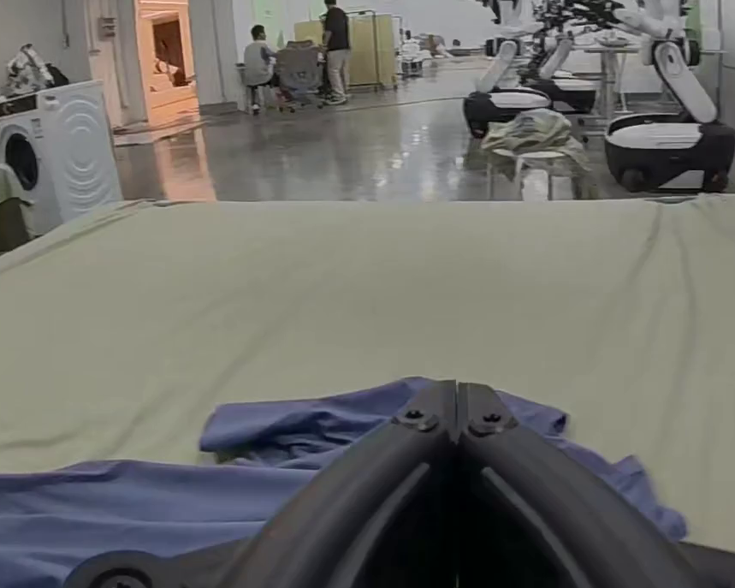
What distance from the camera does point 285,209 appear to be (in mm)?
1145

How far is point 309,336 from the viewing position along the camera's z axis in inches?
24.96

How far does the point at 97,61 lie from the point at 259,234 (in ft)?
25.36

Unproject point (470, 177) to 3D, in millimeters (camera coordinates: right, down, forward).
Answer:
(653, -738, 3002)

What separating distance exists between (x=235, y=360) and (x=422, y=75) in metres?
7.75

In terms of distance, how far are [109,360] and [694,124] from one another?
265.7 centimetres

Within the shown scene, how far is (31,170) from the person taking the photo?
94.90 inches

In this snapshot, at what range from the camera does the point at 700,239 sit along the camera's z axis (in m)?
0.72

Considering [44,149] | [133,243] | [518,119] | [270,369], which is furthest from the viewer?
[44,149]

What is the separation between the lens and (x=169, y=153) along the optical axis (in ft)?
16.11

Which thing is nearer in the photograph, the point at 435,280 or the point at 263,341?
the point at 263,341

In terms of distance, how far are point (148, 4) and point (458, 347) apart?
28.780ft

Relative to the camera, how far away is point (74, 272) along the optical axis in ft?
2.96

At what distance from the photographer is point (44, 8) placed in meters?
5.77

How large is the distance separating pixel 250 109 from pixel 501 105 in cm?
454.6

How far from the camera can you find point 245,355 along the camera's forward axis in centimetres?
60.9

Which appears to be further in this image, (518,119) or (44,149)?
(44,149)

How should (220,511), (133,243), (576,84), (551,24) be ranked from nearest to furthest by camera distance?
(220,511) → (133,243) → (551,24) → (576,84)

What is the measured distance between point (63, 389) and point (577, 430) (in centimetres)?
59.4

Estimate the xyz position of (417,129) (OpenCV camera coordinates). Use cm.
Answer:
(47.8, -163.5, 465.9)

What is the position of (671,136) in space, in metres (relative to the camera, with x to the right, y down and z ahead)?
(1.518, -0.742, 2.018)

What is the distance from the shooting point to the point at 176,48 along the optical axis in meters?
7.14

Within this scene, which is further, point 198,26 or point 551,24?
point 198,26
